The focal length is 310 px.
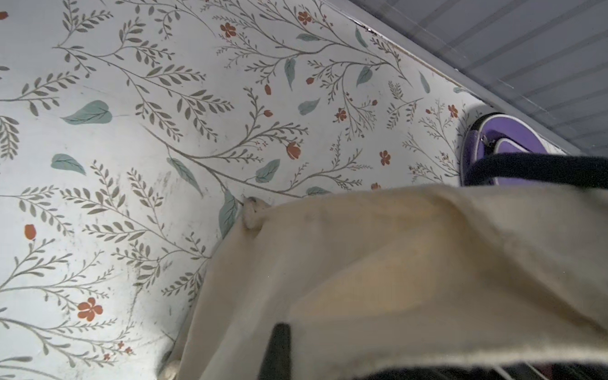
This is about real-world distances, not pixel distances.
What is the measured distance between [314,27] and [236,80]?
120mm

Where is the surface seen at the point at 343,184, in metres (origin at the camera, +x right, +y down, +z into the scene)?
(0.041, -0.007, 0.329)

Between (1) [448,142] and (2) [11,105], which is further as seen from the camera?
(1) [448,142]

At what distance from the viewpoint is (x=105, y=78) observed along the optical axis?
235 mm

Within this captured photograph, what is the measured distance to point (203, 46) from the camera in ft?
0.91

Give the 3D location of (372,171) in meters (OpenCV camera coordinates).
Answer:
(0.077, -0.021, 0.350)

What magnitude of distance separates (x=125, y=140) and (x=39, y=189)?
0.06 metres

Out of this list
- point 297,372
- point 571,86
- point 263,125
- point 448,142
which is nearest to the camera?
point 297,372

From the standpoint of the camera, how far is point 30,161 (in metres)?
0.21

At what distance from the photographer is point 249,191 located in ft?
0.92

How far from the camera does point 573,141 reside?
0.59 metres

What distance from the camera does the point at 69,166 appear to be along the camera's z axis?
0.715 ft

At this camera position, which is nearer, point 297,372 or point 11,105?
point 297,372

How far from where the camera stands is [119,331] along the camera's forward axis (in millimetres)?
222

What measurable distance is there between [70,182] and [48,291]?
0.07 metres

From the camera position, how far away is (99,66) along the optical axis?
23.4 cm

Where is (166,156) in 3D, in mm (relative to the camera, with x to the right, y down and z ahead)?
(-115, -27, 250)

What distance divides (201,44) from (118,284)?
20.2cm

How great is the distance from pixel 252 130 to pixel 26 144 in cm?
17.1

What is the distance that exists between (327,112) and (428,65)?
0.626ft

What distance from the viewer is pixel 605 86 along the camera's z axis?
1.496 feet

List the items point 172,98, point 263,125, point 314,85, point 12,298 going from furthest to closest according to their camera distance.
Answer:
point 314,85 → point 263,125 → point 172,98 → point 12,298

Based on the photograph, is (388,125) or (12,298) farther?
(388,125)
